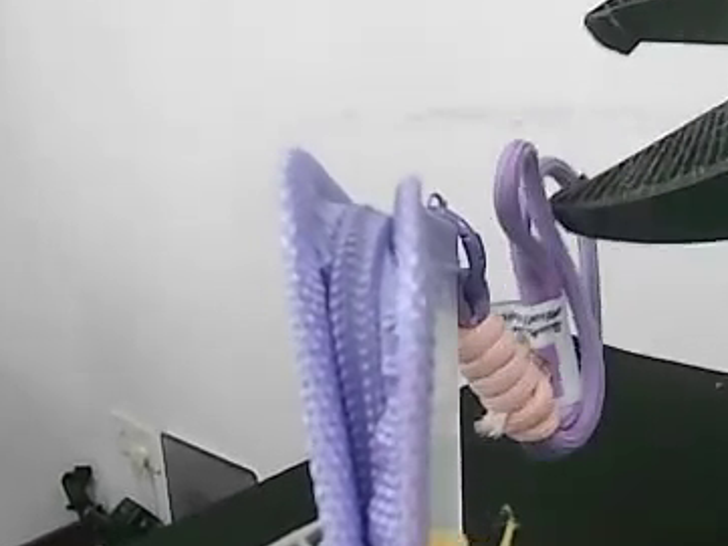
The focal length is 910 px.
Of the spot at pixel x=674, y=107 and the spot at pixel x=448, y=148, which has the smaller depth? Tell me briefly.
Should be the spot at pixel x=674, y=107.
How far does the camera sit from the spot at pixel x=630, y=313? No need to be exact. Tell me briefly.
36 inches.
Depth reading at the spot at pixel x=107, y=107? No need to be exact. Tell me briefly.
62 inches from the camera.
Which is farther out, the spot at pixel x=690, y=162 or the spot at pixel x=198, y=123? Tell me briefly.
The spot at pixel x=198, y=123 is more distant.
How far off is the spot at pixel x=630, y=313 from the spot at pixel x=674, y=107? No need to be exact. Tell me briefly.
~9 inches
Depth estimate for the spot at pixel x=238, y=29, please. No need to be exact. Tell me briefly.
Maybe 50 inches.
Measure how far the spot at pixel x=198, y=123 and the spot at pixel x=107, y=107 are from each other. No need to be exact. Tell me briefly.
My estimate is 11 inches.
